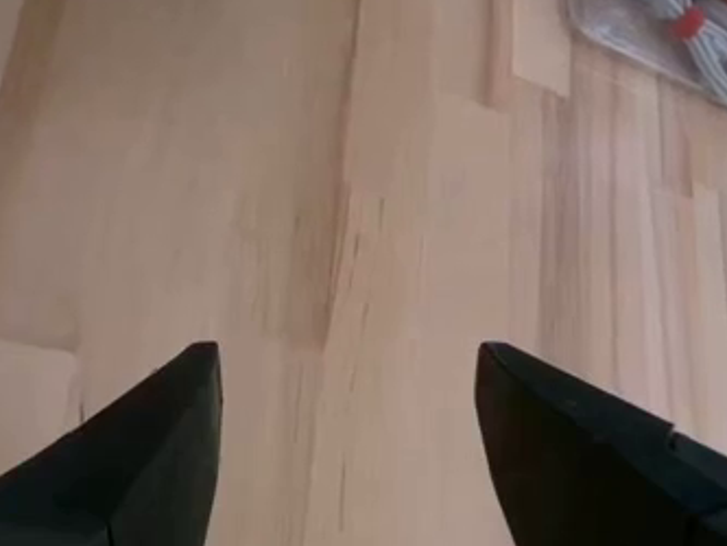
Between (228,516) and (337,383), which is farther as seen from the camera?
(337,383)

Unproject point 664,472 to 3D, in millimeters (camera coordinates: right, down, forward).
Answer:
(28, 19, 70)

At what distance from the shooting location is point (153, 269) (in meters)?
0.252

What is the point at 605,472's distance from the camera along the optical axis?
2.97 inches

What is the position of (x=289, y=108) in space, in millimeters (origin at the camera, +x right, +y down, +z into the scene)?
(-32, -71, 298)

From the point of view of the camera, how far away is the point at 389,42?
336 mm

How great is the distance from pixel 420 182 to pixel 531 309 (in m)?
0.081

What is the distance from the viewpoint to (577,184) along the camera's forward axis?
0.384m

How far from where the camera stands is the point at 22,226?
23.0 centimetres

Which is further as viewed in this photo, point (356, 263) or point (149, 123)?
point (356, 263)

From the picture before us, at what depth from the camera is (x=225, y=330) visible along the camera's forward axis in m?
0.262

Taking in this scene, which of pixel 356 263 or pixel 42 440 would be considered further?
pixel 356 263

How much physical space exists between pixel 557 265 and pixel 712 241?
129 millimetres

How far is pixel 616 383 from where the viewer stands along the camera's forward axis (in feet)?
1.198

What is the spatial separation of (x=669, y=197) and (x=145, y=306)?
0.312 metres

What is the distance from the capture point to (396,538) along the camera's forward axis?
281 mm

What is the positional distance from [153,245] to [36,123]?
6.0 centimetres

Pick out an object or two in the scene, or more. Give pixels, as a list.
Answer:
- clear bin (625, 25)
